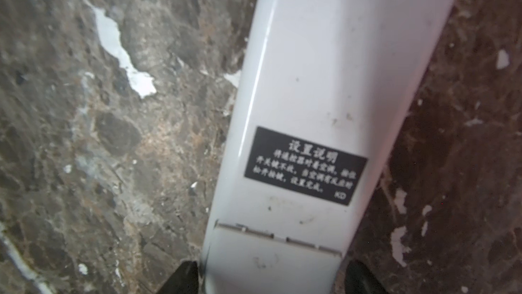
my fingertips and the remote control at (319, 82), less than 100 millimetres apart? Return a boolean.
true
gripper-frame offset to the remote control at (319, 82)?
right: 16 millimetres; up: 69 millimetres; forward: 8 millimetres
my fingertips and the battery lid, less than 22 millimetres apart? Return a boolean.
true
